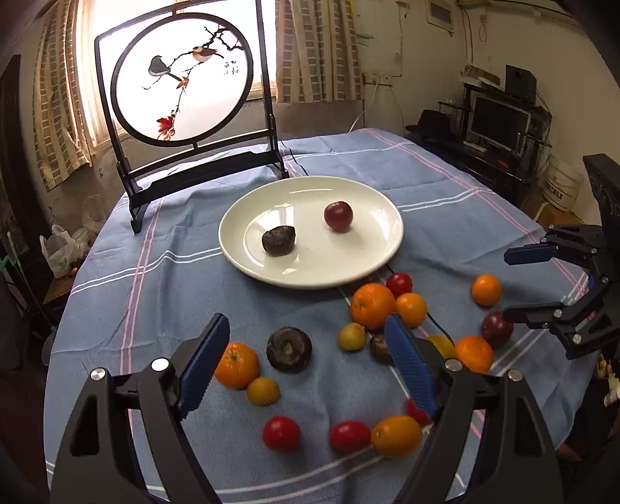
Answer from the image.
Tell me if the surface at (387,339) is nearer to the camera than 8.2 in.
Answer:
yes
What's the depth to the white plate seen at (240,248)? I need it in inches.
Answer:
12.2 in
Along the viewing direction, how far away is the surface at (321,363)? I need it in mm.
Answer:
199 mm
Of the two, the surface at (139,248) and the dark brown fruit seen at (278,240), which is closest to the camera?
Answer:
the dark brown fruit seen at (278,240)
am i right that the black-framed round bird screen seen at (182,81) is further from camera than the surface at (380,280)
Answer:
yes
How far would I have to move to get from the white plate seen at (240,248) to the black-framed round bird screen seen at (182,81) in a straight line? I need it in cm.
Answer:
36.1 cm
